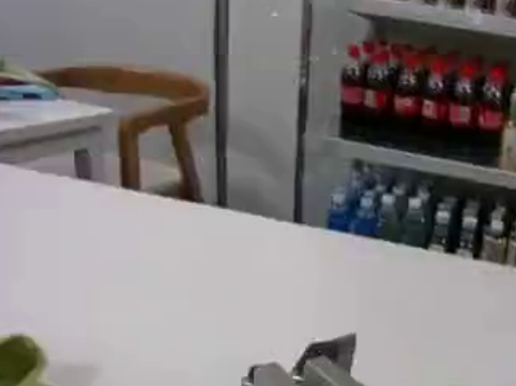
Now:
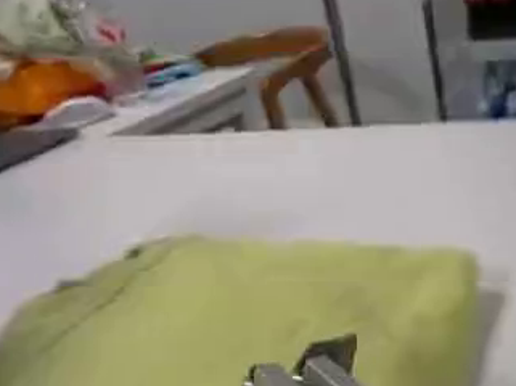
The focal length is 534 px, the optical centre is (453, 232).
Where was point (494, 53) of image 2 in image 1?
[356, 153]
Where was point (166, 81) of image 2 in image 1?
[9, 97]
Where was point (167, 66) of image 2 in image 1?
[15, 84]
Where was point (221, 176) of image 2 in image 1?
[35, 220]
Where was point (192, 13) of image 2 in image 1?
[68, 28]
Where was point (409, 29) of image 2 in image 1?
[291, 106]
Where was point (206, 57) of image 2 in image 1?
[65, 76]
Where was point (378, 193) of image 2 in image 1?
[183, 271]
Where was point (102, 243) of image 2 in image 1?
out of view
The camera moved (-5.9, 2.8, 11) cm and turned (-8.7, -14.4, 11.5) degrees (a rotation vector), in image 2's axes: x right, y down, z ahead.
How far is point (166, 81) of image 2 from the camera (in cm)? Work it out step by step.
Match in image 1: (9, 97)
Lens distortion: too large to triangulate
Depth by eye ~ 110.8 cm
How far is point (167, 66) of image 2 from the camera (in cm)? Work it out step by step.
Match in image 1: (15, 84)
Lens distortion: too large to triangulate
Depth by eye ~ 113.5 cm
